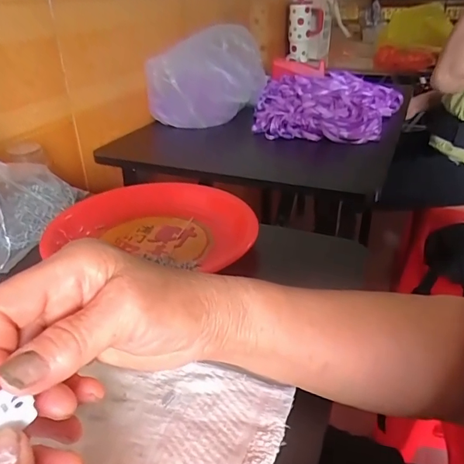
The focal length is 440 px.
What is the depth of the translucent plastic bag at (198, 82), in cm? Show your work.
Edges: (145, 74), (265, 75)
Real span ≈ 23.9 cm
Span in the image = √((265 - 145)² + (75 - 74)²) = 120 px
Depth = focal length · real span / span in the image = 440 · 23.9 / 120 = 87.6 cm
